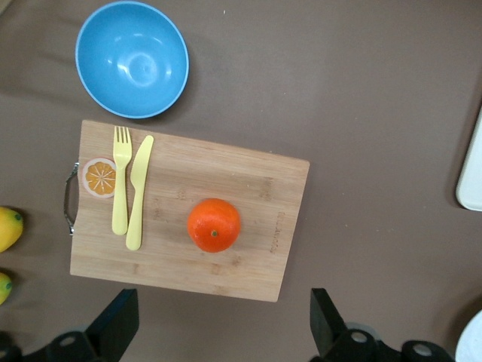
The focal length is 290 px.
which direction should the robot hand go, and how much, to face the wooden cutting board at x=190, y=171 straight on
6.8 cm to the left and 5.7 cm up, roughly.

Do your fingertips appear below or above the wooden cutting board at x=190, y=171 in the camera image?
In the camera image, the fingertips are below the wooden cutting board at x=190, y=171.

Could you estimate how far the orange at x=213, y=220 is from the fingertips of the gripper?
The orange at x=213, y=220 is 22.6 cm away.

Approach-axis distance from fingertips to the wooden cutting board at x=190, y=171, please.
26.7 cm forward.

